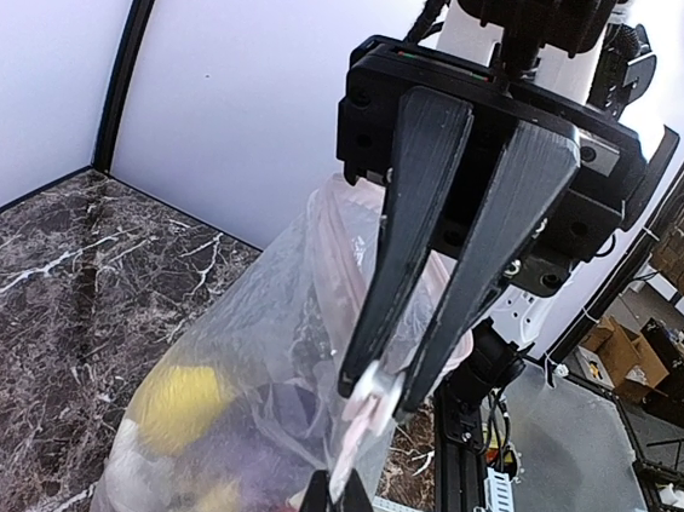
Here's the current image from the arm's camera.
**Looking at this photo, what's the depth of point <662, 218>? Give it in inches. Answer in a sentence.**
Point <662, 218> has a depth from the camera of 24.1 inches.

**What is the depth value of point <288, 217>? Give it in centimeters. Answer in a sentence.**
Seen from the camera, point <288, 217> lies at a depth of 73.0 centimeters.

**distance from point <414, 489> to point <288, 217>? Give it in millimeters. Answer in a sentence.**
Measured point to point, point <414, 489> and point <288, 217> are 491 millimeters apart.

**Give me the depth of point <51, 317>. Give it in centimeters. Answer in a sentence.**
The camera is separated from point <51, 317> by 39.0 centimeters.

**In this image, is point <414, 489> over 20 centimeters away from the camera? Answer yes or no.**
yes

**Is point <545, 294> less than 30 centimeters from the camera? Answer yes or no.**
yes

